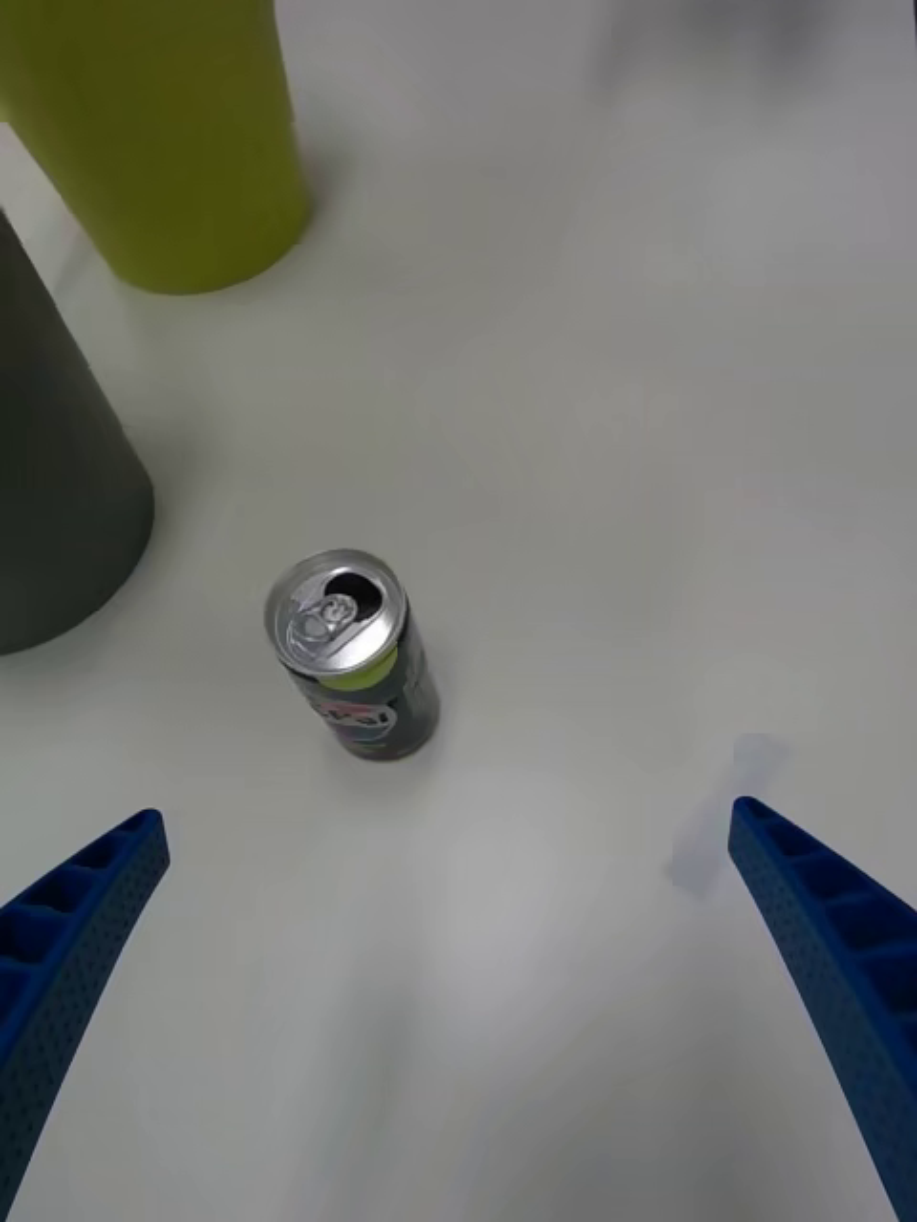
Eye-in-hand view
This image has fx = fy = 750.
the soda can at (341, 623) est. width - 5 centimetres
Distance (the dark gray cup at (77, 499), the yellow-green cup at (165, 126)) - 23 centimetres
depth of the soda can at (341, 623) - 27 centimetres
